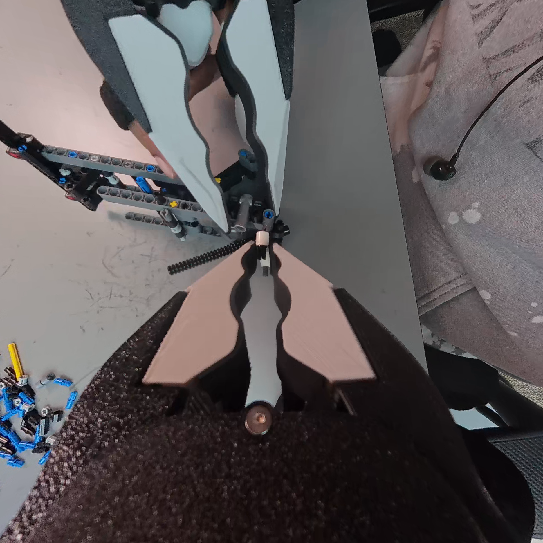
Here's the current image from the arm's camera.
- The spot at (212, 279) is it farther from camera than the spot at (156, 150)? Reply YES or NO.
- NO
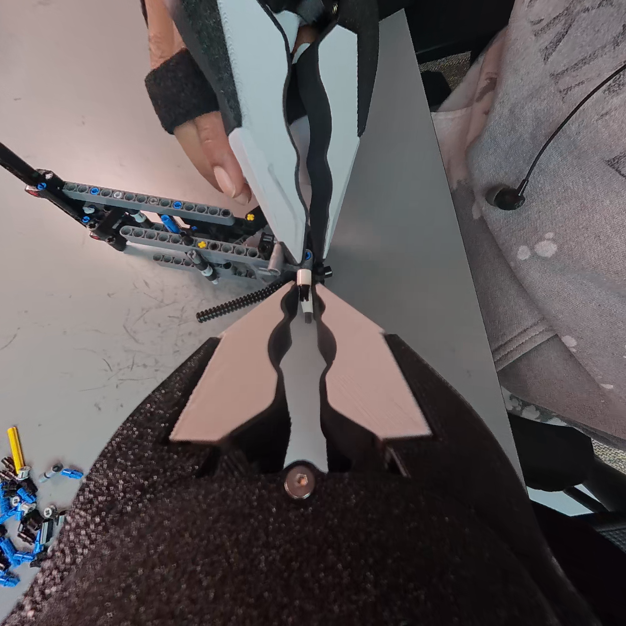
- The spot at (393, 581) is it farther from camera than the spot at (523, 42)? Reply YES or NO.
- NO
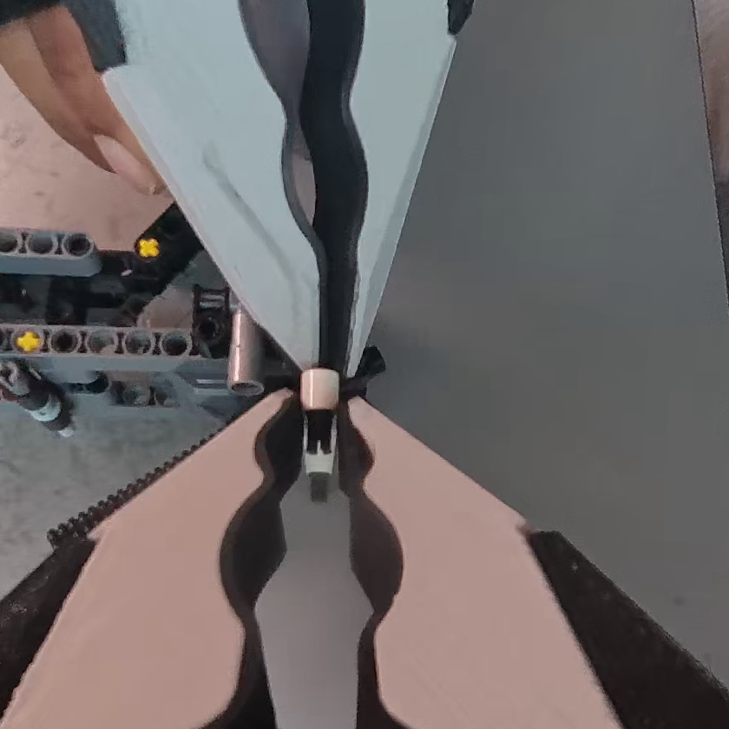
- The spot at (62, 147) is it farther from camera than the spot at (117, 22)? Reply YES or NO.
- YES
